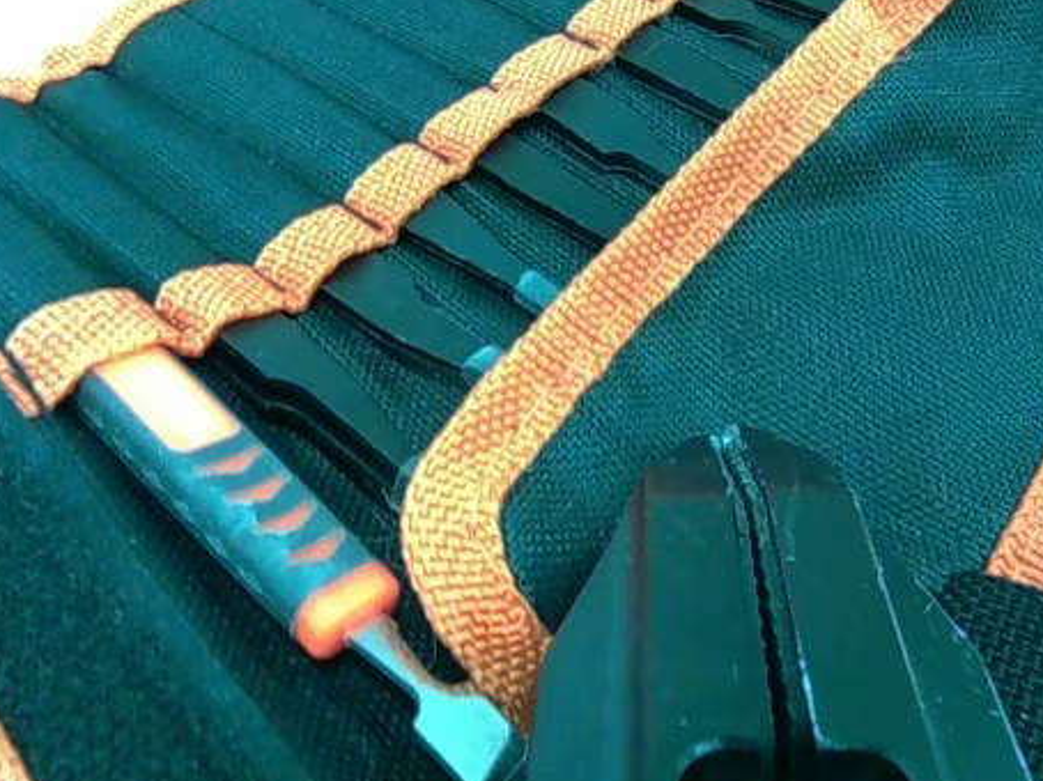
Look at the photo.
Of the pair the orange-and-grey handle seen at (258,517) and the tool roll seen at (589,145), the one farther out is the tool roll.
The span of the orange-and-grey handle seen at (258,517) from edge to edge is 1.1 cm.
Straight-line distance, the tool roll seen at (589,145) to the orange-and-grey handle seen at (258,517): 7.1 cm.
